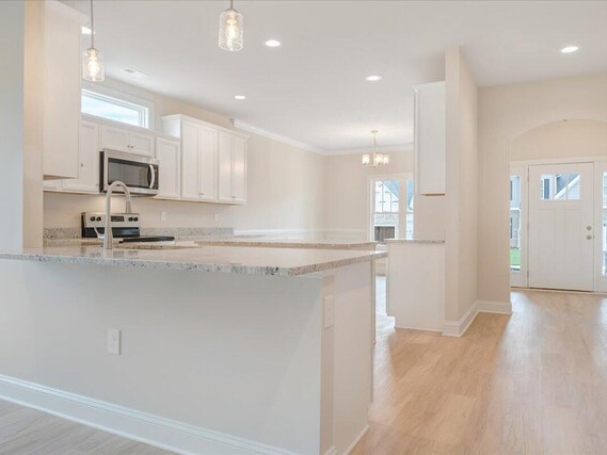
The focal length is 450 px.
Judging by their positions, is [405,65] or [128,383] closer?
[128,383]

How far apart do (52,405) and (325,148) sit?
311 inches

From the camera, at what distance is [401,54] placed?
4457 mm

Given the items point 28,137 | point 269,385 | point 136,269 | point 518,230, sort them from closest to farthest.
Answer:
point 269,385, point 136,269, point 28,137, point 518,230

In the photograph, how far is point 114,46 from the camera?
420 centimetres

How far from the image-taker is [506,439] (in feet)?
7.35

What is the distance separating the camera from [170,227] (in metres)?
5.80

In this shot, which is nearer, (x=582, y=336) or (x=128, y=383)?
(x=128, y=383)

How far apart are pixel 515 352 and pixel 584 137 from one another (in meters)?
4.71

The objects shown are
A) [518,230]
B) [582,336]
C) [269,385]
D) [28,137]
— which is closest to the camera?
[269,385]

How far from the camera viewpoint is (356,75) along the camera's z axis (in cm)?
505

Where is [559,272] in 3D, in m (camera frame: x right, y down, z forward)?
(4.07, 0.71, 7.20)

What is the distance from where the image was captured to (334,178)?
32.7ft

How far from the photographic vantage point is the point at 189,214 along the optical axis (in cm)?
614

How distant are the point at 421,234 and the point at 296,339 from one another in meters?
4.14

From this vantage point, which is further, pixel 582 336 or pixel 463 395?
pixel 582 336

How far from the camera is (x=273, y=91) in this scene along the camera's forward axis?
5.61 metres

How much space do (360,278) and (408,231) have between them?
728 centimetres

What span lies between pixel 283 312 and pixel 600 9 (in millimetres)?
3594

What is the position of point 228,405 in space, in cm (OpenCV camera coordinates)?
(-34, 80, 202)

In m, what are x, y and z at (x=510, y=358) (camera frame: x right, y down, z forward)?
(1.66, 1.05, 3.62)

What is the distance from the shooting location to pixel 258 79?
5168 mm

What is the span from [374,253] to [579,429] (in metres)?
1.40
